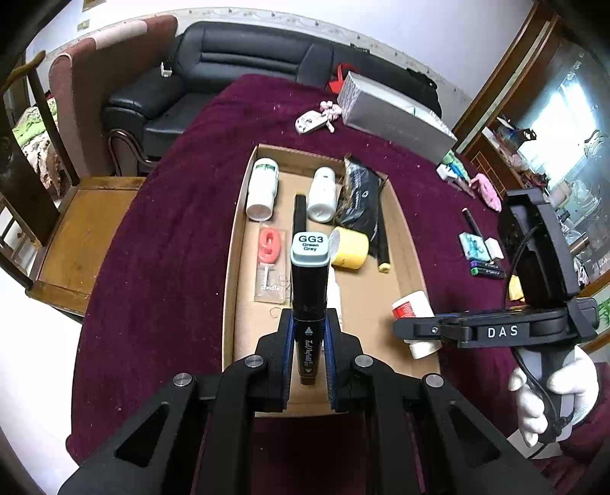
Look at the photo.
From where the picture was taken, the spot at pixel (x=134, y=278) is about 7 in away.
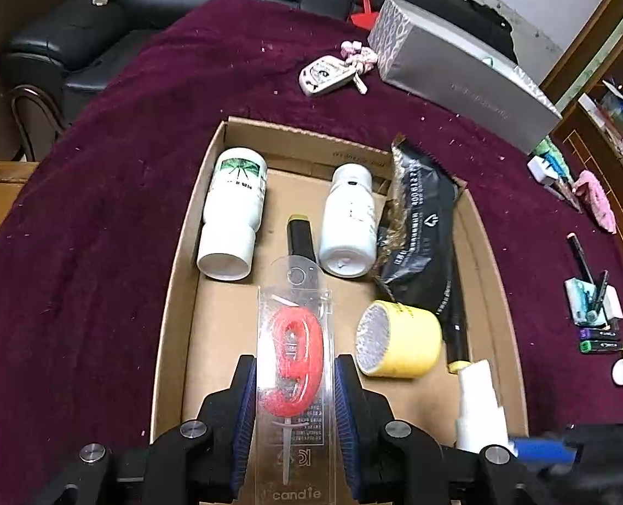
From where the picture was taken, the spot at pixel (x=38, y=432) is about 4 in away.
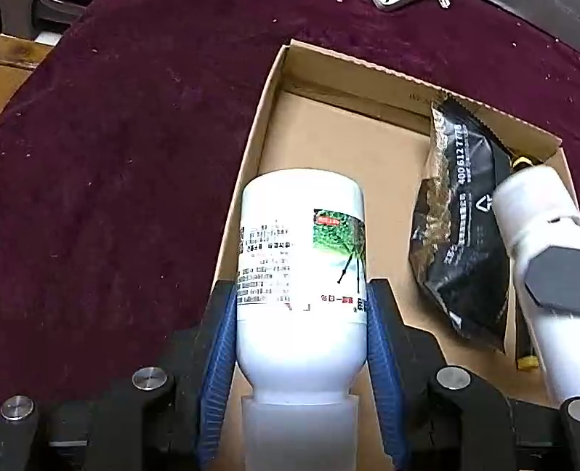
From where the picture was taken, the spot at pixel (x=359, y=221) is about 5 in away.
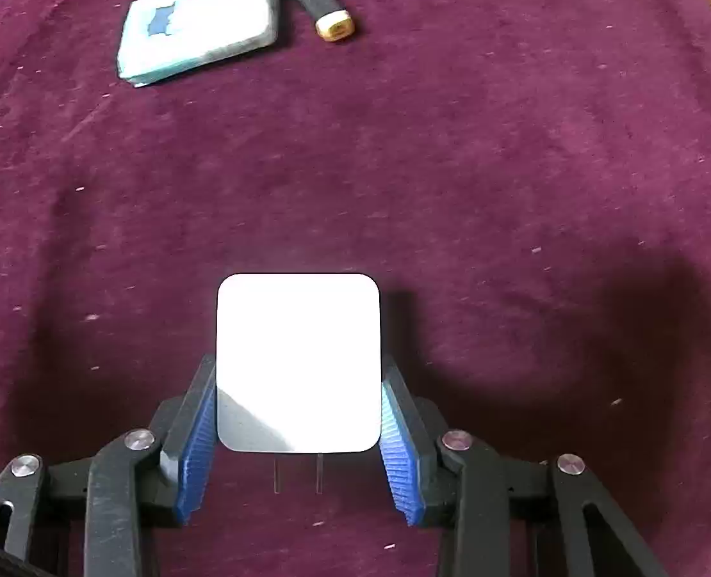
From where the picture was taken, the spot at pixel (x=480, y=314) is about 5 in away.
